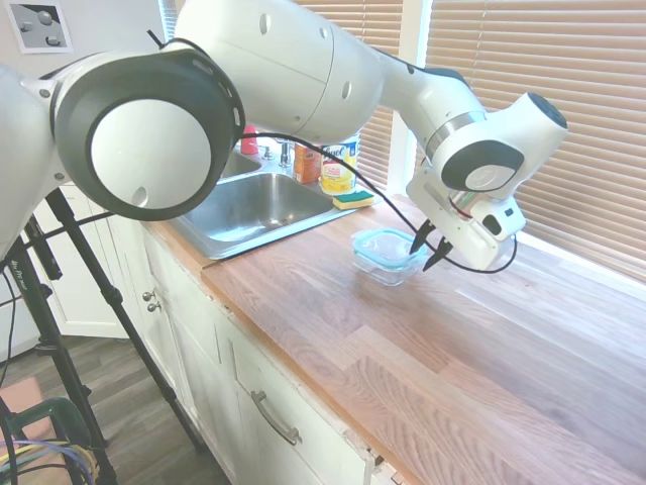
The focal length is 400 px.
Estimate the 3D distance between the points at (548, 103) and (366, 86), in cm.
27.6
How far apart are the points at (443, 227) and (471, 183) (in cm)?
17.9
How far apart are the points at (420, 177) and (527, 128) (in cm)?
21.3
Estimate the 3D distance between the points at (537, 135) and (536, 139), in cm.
0.5
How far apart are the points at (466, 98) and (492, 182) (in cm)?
11.1
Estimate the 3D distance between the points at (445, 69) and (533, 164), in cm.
17.2
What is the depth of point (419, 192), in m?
0.691
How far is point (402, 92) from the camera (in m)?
0.511
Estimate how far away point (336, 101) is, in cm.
33.9
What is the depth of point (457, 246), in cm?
66.1
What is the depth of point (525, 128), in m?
0.483
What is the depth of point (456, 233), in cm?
65.5
